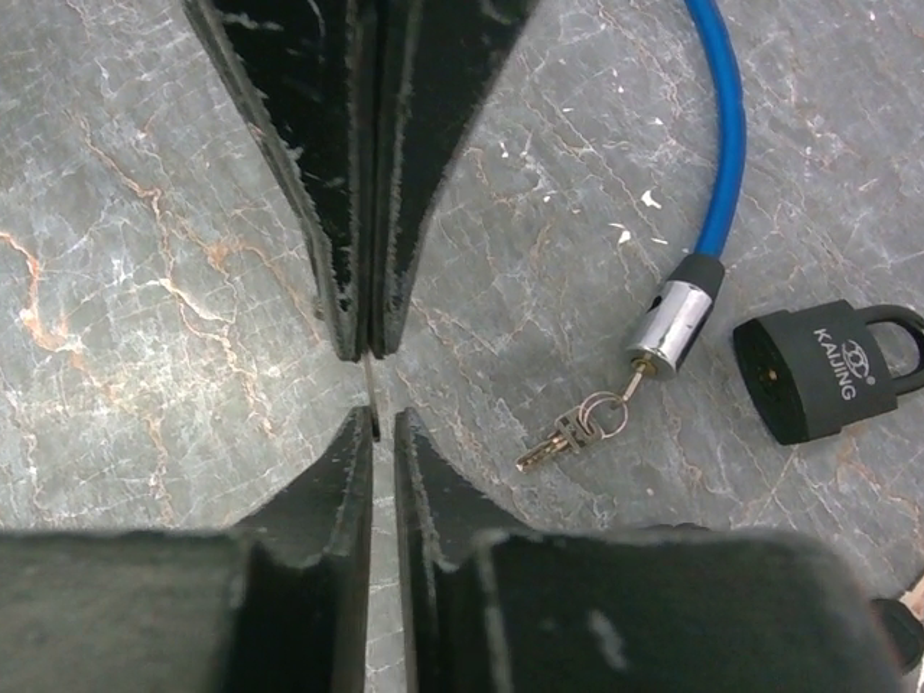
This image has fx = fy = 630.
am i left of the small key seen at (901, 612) yes
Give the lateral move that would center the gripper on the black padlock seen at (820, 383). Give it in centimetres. right 18.2 cm
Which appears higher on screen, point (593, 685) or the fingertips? the fingertips
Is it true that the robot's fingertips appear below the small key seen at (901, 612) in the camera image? no
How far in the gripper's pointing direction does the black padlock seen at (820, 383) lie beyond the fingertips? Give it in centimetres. 7.2 cm
